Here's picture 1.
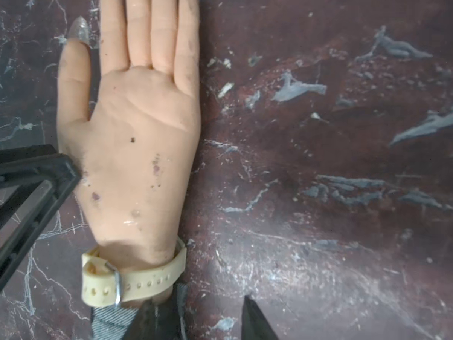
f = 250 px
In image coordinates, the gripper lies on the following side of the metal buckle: right.
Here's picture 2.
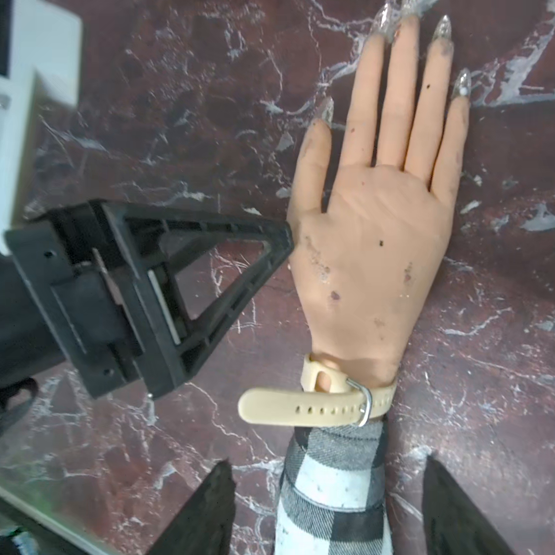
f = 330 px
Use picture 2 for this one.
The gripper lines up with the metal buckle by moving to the right.
